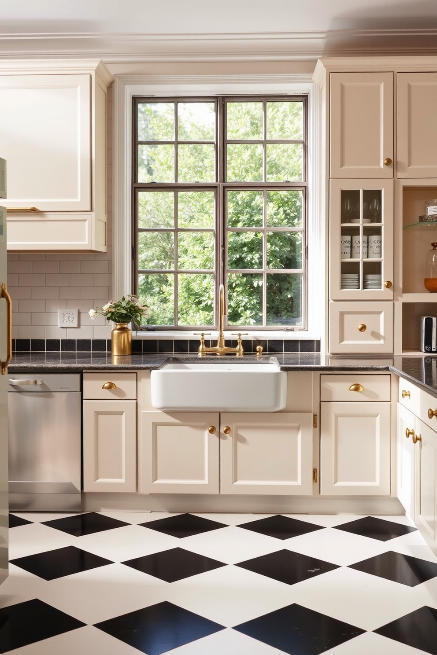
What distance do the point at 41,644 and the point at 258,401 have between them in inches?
58.9

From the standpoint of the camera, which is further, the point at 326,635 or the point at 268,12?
the point at 268,12

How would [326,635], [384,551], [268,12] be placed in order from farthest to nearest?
[268,12], [384,551], [326,635]

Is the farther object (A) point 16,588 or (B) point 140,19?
(B) point 140,19

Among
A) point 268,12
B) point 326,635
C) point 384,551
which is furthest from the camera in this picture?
point 268,12

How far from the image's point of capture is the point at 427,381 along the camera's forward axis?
102 inches

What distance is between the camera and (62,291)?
393 centimetres

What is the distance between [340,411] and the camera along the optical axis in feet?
10.7

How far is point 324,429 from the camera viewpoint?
128 inches

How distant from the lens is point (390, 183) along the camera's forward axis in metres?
3.51

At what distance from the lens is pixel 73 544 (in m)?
2.92

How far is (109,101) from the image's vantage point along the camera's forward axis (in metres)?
3.89

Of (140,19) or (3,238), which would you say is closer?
(3,238)

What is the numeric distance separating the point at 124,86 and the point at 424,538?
10.1ft

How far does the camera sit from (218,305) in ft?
13.2

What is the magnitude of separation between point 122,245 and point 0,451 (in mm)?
1853

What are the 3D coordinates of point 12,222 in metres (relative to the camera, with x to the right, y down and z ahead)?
(-1.18, -0.60, 3.56)

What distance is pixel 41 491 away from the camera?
333 cm

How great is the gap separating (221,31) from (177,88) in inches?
16.9

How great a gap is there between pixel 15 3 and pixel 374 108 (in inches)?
80.1

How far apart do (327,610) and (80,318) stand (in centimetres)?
235

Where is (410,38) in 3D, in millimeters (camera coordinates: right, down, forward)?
(1140, -1715, 3701)

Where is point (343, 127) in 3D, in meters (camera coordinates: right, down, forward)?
(0.70, -1.12, 3.51)
